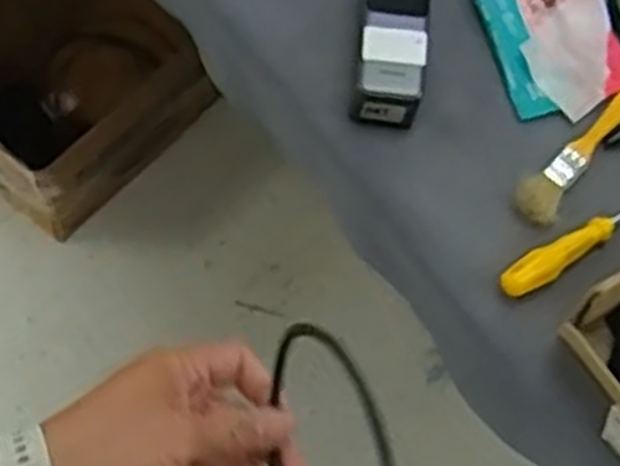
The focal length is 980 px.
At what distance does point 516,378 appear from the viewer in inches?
30.98

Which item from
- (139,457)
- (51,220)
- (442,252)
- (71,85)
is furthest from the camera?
(71,85)

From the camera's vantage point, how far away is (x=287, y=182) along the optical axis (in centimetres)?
152.2

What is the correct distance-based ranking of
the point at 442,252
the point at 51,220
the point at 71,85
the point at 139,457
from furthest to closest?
the point at 71,85 → the point at 51,220 → the point at 442,252 → the point at 139,457

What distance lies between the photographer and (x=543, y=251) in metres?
0.76

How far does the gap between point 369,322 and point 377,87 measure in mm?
783

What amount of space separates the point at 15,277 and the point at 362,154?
868mm

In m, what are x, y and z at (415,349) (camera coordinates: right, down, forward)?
(0.161, 0.178, 1.490)

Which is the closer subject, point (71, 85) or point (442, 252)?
point (442, 252)

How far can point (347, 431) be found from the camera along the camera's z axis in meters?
1.43

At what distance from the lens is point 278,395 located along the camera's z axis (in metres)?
0.50

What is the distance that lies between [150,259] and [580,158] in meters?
0.86

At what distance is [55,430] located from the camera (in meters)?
0.44

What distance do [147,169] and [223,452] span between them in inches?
44.29

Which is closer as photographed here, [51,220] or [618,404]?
[618,404]

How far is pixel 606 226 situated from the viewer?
77.3 centimetres

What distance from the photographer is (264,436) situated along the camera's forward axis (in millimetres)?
484

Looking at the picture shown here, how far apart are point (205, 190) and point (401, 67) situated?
808 millimetres

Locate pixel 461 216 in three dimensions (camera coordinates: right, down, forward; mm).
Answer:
(122, -13, 797)

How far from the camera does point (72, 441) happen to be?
0.44 meters

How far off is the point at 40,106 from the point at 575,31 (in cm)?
99.2

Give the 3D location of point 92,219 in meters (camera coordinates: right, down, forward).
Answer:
(-0.344, -0.022, 1.532)

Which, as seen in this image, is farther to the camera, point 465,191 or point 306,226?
point 306,226
